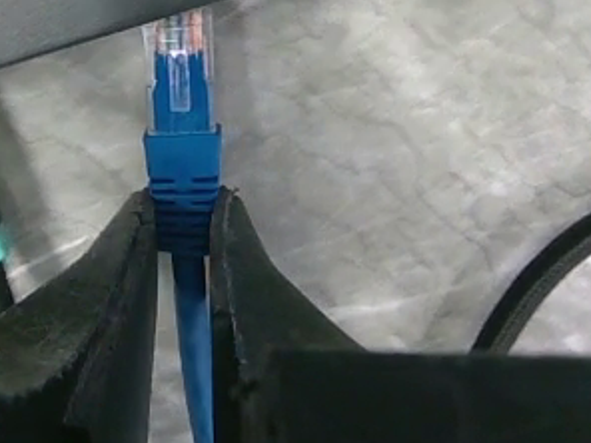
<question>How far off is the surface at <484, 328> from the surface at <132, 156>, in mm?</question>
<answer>83 millimetres</answer>
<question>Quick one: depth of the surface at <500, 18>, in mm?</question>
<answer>148 millimetres</answer>
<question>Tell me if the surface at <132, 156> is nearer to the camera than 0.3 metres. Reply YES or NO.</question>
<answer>YES</answer>
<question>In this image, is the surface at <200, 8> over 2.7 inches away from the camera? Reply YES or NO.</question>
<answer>YES</answer>
